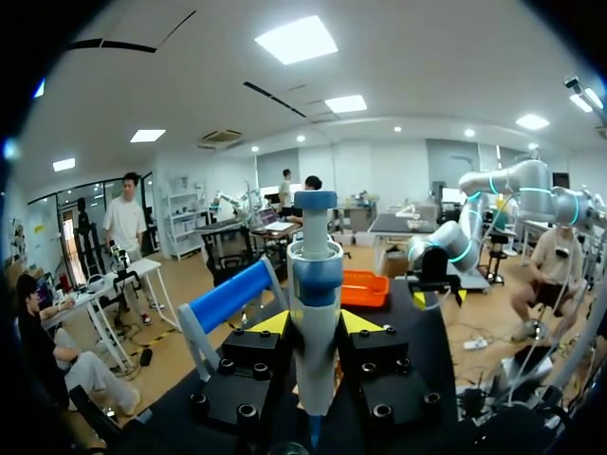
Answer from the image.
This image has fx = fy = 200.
farther object (the pipette at (316,271) | the surface at (324,163)) = The surface at (324,163)
the surface at (366,224) observed depth = 13.5 feet
nearer the camera, the surface at (191,260) or the surface at (413,118) = The surface at (413,118)
more remote of the surface at (278,310) and the surface at (307,175) = The surface at (307,175)
d(the pipette at (316,271), the surface at (278,310)) = 2.4 feet
camera depth of the surface at (370,210) = 13.7 feet
